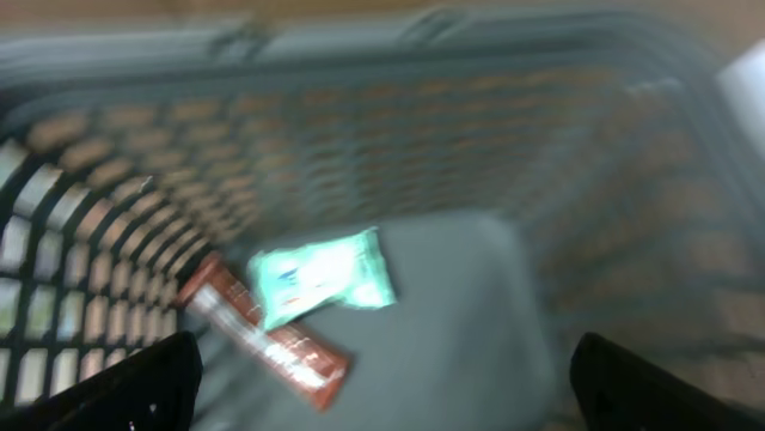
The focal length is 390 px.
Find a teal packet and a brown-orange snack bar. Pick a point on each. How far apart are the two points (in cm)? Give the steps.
Teal packet: pixel (317, 274), depth: about 38.8 cm
Brown-orange snack bar: pixel (308, 364), depth: about 36.7 cm
Gap across the image: about 8.2 cm
Depth gap = 38.8 - 36.7 = 2.1 cm
Distance = sqrt(gap across the image^2 + depth gap^2) = sqrt(8.2^2 + 2.1^2) = 8.5 cm
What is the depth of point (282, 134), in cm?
24.1
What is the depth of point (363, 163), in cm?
29.4
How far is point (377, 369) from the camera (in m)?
0.373
